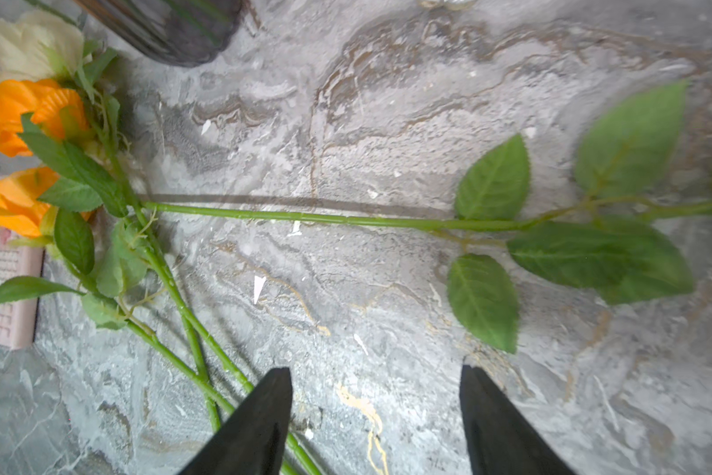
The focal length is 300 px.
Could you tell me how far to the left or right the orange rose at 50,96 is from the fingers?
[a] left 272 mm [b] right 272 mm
[a] left 272 mm
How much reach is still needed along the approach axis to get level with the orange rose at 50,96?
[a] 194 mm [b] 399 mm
[a] 194 mm
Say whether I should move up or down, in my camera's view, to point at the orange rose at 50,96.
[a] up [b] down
[a] up
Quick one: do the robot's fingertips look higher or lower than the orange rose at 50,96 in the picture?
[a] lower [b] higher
[a] lower
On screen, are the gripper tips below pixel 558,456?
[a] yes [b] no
[b] no
